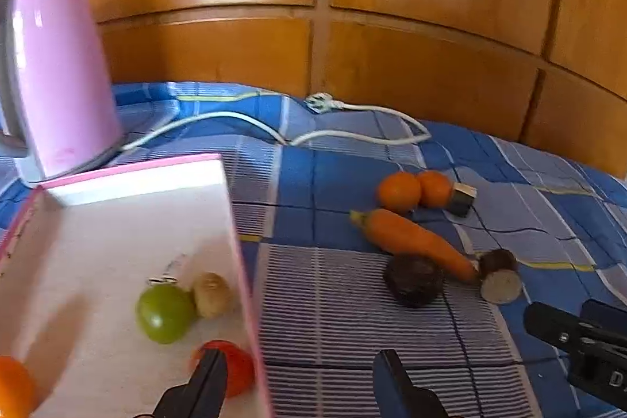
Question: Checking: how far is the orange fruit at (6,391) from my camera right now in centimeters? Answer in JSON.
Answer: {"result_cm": 12.3}

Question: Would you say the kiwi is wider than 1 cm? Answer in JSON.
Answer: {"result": true}

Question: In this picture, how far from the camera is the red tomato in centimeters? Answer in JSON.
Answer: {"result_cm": 15.8}

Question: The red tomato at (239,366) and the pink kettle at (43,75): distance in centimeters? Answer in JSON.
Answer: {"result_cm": 32.5}

